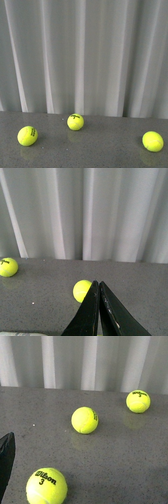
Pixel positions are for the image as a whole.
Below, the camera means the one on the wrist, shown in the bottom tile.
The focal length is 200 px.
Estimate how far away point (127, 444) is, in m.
0.490
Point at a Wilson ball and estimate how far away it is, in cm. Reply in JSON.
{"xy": [46, 489], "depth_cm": 31.2}
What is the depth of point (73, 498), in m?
0.360
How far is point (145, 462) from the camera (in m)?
0.443
